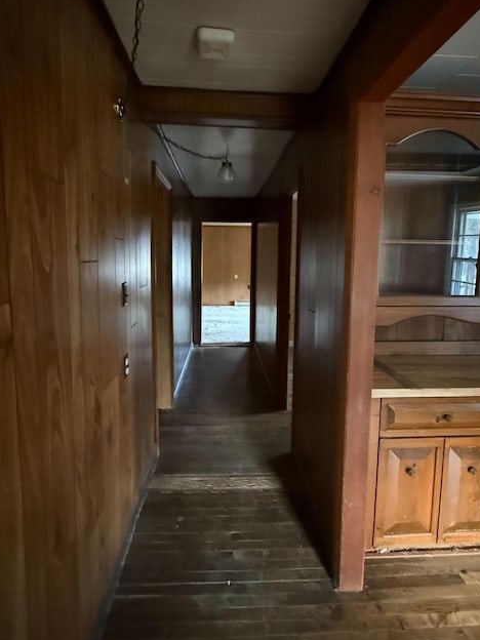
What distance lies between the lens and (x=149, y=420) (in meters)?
2.63

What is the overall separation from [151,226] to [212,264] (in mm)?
6851

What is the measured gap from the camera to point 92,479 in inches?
58.3

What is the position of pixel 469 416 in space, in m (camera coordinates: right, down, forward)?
(1.10, 0.46, 1.89)

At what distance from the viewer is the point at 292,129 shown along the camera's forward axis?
2212 millimetres

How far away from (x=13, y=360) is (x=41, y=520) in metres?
0.46

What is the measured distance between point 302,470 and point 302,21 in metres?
2.43

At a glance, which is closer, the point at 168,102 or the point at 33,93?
the point at 33,93

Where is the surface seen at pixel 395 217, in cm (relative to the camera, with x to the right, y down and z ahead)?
(82, -54, 202)

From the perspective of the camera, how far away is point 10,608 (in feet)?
3.03

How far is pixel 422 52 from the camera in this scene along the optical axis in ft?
3.57

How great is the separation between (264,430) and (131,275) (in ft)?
6.21

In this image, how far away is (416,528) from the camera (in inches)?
78.2

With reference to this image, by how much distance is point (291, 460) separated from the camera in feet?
9.41

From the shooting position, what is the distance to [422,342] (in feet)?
7.67

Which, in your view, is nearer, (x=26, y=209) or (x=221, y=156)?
(x=26, y=209)

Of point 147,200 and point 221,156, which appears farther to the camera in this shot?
point 221,156

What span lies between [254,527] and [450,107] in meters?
2.33

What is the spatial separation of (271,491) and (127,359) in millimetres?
1284

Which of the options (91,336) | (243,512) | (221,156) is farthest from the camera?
(221,156)

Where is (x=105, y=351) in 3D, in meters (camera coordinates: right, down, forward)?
(-0.53, 0.12, 1.57)

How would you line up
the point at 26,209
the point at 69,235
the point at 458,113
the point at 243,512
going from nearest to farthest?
the point at 26,209, the point at 69,235, the point at 458,113, the point at 243,512

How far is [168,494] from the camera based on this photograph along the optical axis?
2466 mm
